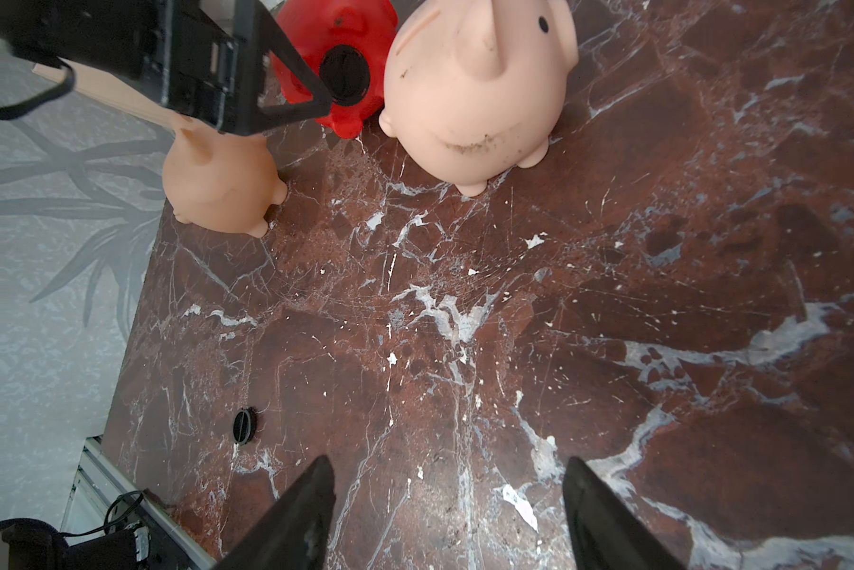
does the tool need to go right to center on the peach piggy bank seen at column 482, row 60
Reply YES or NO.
YES
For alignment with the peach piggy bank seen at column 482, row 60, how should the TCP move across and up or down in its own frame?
It's 1.6cm to the right and 11.0cm up in the gripper's frame.
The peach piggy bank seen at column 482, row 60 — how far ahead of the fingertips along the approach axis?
Still 12.0cm.
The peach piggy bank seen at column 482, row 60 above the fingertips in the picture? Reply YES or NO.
YES.
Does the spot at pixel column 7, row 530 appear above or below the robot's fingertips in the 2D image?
In the 2D image, the spot at pixel column 7, row 530 is below the robot's fingertips.
